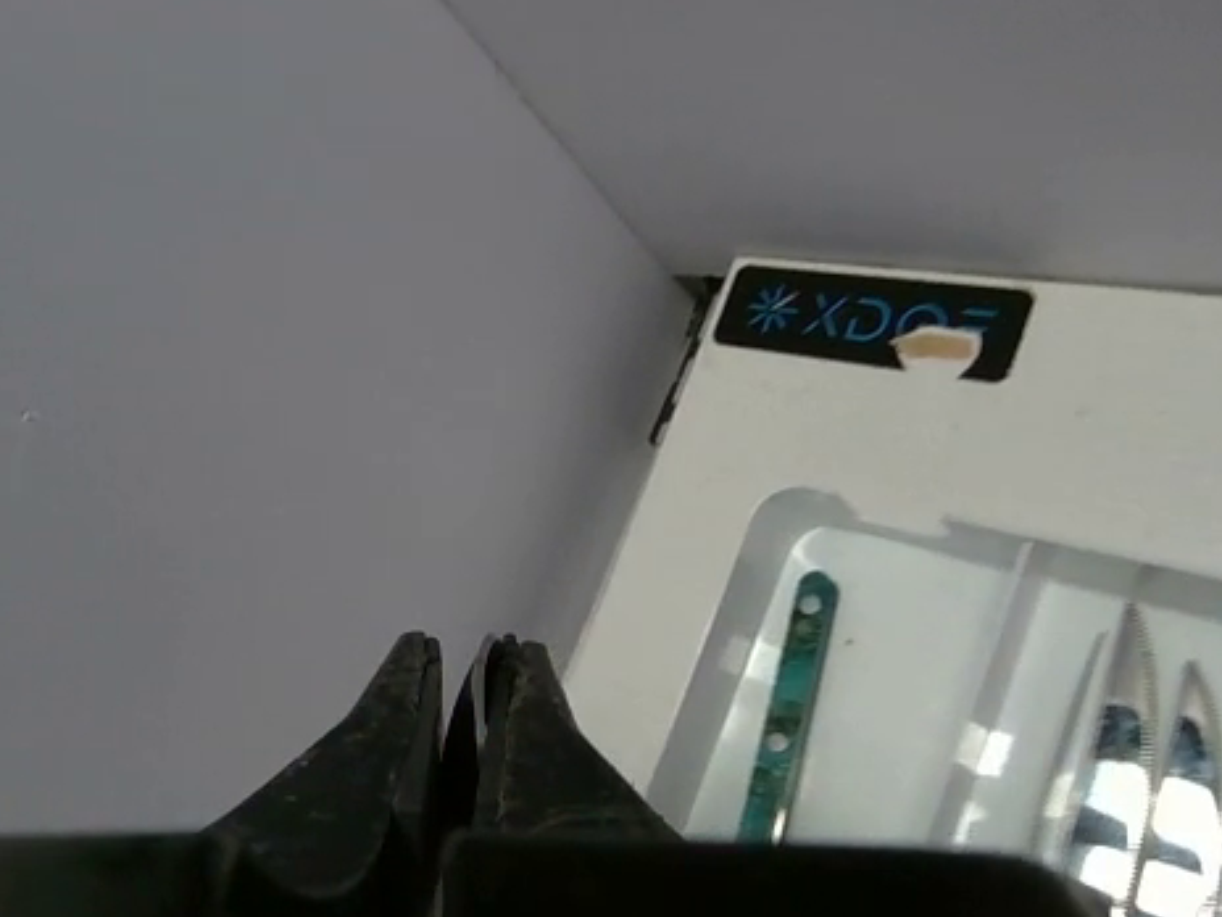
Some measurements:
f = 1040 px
Looking at this picture, how long is the black label near (x=786, y=312)? Round it. -> Roughly 11 centimeters at its longest.
Order the black label near (x=786, y=312) and the teal handle near (x=780, y=754) by distance to the camera: which is closest? -> The teal handle, it seems.
